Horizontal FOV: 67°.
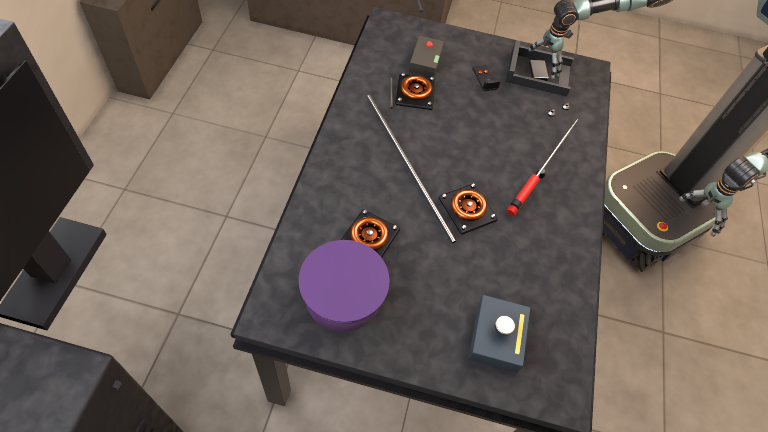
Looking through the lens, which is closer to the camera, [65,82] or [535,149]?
[535,149]

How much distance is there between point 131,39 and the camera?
269.4 cm

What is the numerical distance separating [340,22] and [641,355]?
227.3cm

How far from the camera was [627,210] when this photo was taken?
253.1cm

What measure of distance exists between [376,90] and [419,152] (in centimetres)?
32.5

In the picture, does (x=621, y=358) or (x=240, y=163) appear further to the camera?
(x=240, y=163)

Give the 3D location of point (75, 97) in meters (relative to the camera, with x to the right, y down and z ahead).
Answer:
(-1.452, -0.558, 2.718)

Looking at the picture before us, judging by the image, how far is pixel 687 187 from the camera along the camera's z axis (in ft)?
8.378

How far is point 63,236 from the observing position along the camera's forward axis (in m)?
1.690

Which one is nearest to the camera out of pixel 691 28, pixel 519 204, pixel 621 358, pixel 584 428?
pixel 584 428

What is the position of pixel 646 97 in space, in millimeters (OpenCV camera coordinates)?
(1493, -674, 3287)

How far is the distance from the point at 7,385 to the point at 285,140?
1782 mm

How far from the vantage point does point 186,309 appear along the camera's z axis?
239.1 cm

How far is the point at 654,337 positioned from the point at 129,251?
2.301 metres

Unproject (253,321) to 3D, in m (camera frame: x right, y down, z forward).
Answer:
(-0.368, 0.298, 1.631)

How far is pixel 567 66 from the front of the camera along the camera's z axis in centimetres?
230.0

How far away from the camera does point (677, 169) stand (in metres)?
2.562

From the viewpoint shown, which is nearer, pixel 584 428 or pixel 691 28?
pixel 584 428

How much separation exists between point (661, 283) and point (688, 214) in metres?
0.335

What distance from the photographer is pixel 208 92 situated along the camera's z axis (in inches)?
120.14

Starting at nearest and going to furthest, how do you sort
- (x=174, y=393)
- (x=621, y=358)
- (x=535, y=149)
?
(x=535, y=149) → (x=174, y=393) → (x=621, y=358)

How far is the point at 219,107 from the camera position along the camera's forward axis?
118.15 inches

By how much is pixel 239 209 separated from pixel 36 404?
1417 millimetres
